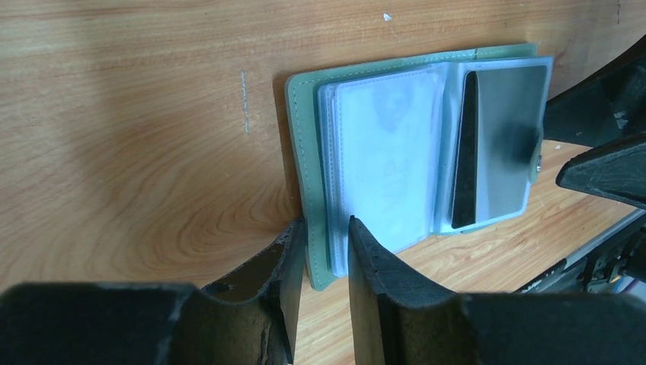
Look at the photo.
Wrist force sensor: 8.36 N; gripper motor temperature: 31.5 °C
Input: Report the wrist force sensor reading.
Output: 8.36 N
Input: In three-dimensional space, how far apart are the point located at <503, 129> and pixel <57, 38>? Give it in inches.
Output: Approximately 7.5 inches
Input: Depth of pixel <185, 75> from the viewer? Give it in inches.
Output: Approximately 4.3 inches
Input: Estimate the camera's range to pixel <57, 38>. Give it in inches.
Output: Approximately 3.5 inches
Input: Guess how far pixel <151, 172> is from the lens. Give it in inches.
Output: Approximately 4.5 inches
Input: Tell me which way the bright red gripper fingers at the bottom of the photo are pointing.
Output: The gripper fingers at the bottom are black, not bright red, and they point up into the photo.
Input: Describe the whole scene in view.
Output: An open, pale green wallet-like item with clear plastic sleeves lies on a wooden surface with visible grain. Dark gripper fingers reach in from the bottom edge, and another dark, angular object enters from the right. Some dark clutter is visible past the surface at the lower right.
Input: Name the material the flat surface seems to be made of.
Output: Wood, or a wood-look laminate
